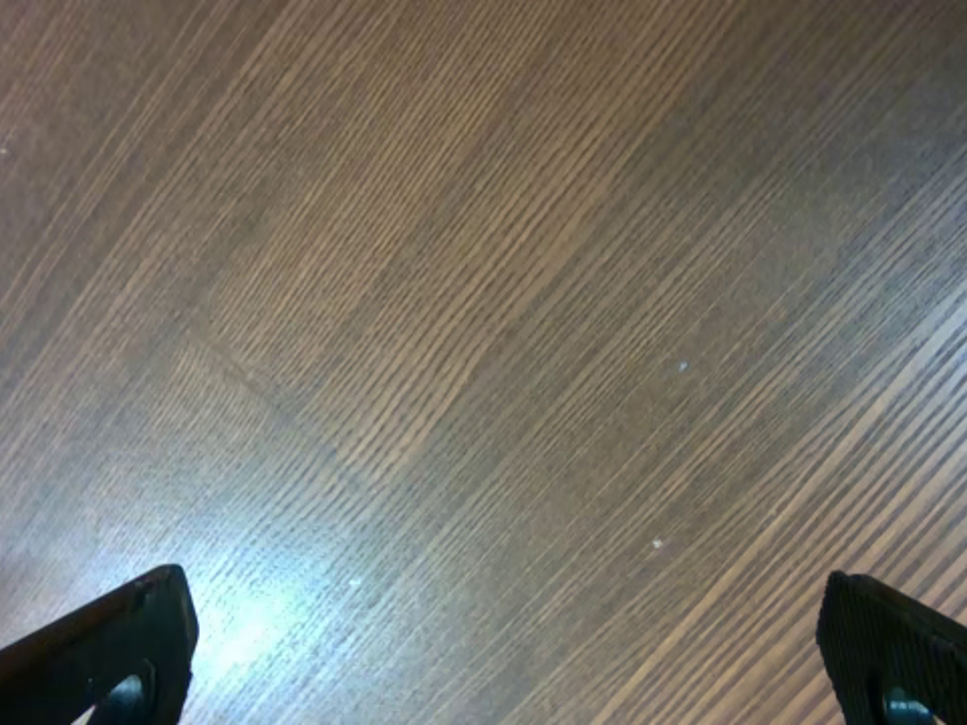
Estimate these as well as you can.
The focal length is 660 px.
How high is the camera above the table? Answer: 243 millimetres
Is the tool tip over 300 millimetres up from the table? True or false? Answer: false
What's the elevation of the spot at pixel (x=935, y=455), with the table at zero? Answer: 0 millimetres
